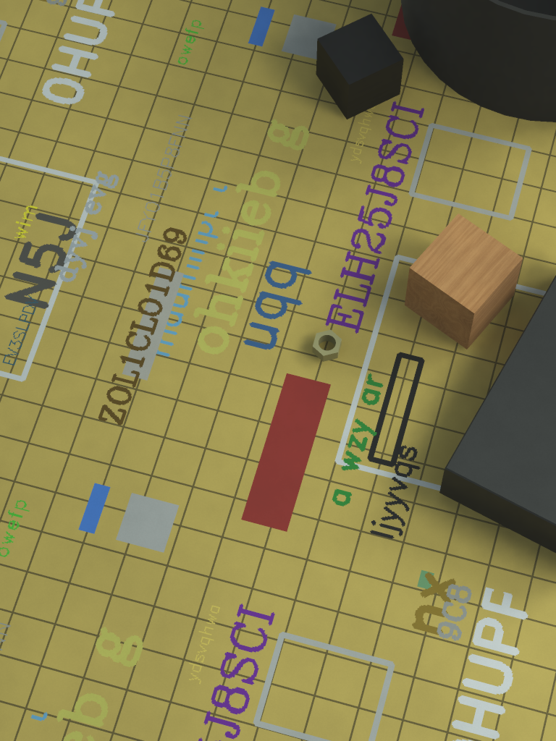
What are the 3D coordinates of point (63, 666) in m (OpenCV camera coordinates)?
(-0.123, 0.169, 1.105)

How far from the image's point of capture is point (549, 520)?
110.3 centimetres

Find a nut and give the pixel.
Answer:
(329, 338)

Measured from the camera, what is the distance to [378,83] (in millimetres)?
1246

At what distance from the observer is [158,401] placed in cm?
117.7

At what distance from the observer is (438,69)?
1270 millimetres

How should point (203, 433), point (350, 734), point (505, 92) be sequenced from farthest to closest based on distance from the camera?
point (505, 92) → point (203, 433) → point (350, 734)

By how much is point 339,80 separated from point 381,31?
42mm

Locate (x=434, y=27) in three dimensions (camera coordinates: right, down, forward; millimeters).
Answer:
(100, -219, 1239)

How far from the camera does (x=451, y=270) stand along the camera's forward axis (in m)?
1.161

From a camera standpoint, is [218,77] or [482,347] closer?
[482,347]

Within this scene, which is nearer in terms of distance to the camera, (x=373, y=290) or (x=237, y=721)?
(x=237, y=721)

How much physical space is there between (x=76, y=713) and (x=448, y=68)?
0.479m

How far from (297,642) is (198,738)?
0.259 ft

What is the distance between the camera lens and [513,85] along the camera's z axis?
1.232 m

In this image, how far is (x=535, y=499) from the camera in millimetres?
1108

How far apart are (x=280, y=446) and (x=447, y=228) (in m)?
0.166

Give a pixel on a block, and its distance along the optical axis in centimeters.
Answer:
(462, 281), 115.8 centimeters

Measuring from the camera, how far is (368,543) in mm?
1138
